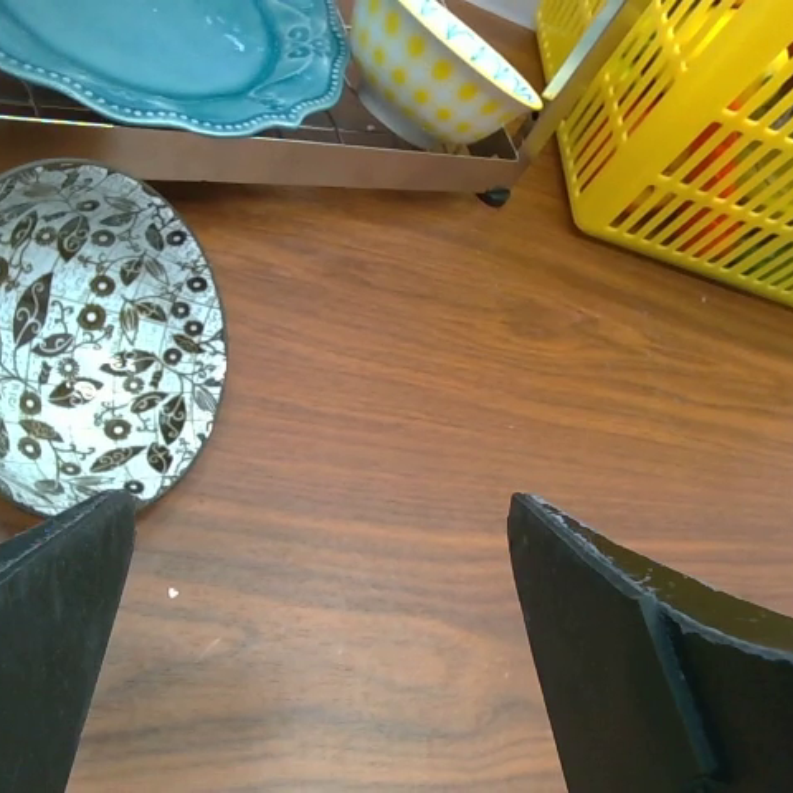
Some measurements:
1. How close are the fingertips to the patterned bowl seen at (65, 351), distance-wise? Use centimeters. Digits only.
15.2
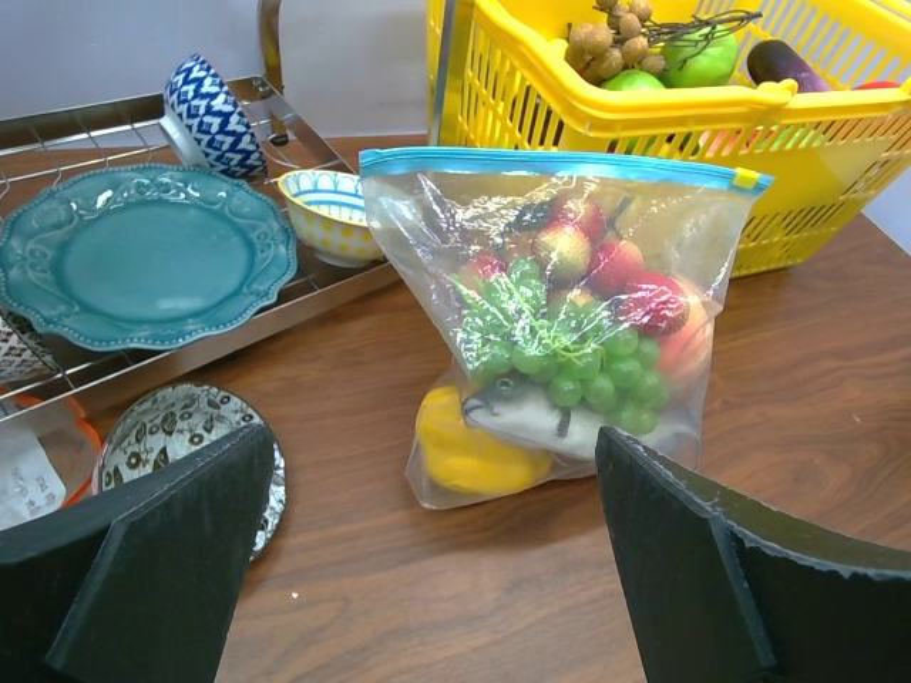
2. How close are the fingertips to the white label, distance-wise? Use centimeters. Digits only.
35.2
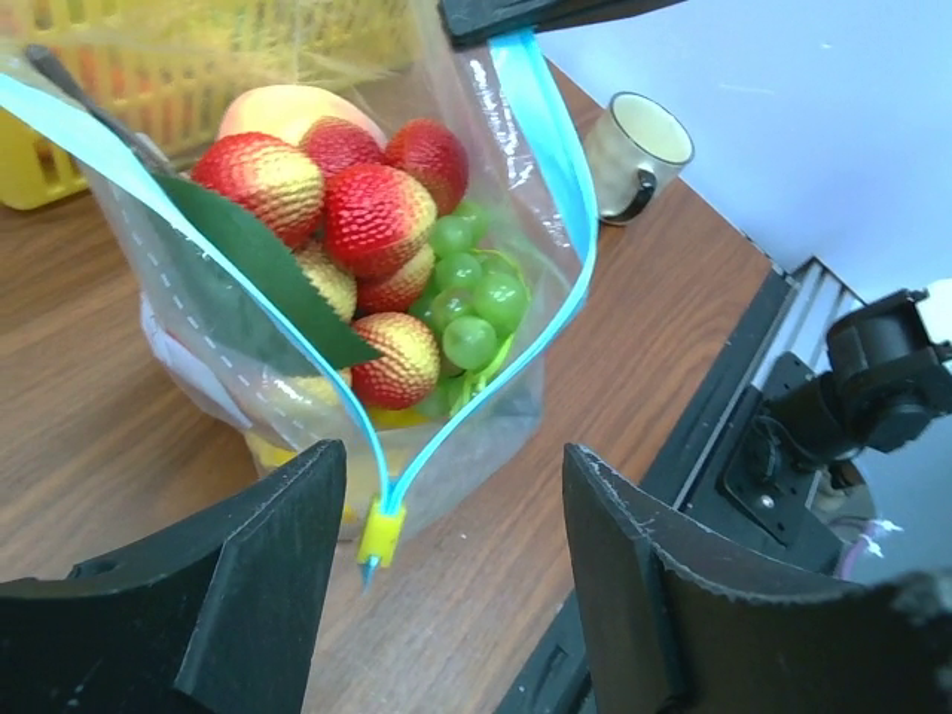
3. How close are the fingertips to the small cup, distance-wise? Use centimeters. Digits only.
41.3
